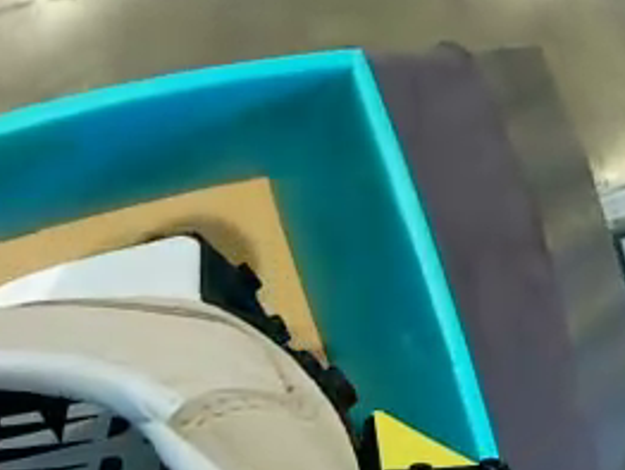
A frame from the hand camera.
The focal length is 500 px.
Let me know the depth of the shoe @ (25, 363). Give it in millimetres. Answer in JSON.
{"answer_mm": 72}

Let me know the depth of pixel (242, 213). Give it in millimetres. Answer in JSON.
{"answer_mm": 302}

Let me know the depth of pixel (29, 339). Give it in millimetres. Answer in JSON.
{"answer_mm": 76}

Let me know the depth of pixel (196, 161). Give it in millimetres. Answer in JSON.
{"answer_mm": 237}

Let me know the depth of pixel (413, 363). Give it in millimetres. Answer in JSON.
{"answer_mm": 209}

